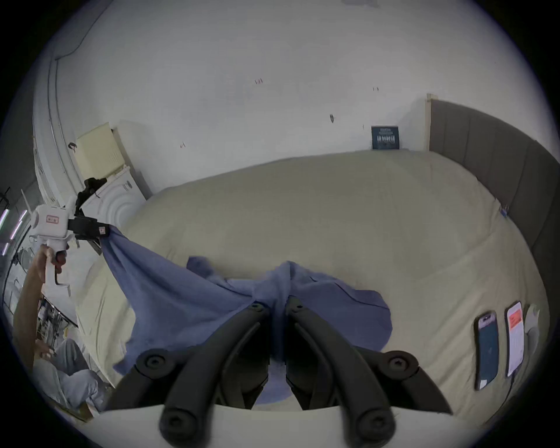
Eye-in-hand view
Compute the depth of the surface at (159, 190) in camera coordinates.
About 123.4 centimeters
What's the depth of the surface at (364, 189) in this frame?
About 47.3 centimeters
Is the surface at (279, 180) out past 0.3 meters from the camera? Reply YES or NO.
YES
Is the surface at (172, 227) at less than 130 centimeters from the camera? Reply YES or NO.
YES
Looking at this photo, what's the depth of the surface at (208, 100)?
About 73.5 centimeters
